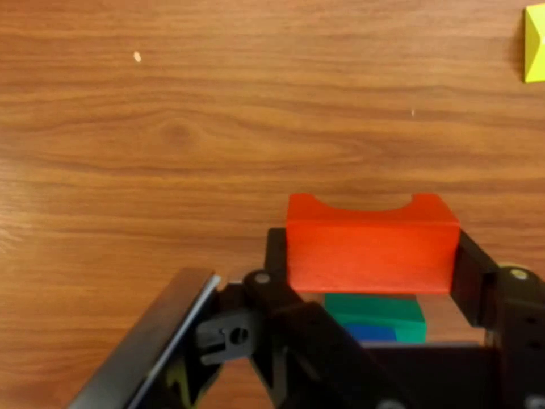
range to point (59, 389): 13in
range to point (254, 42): 10in
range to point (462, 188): 10in
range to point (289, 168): 10in
